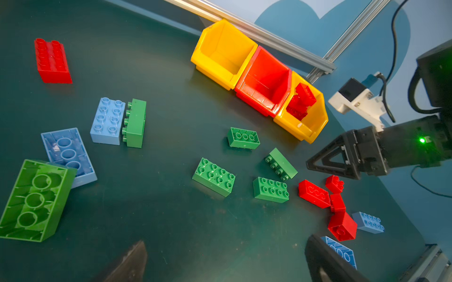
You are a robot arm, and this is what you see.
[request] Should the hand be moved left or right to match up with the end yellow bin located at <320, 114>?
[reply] right
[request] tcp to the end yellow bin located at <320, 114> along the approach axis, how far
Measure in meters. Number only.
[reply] 0.356
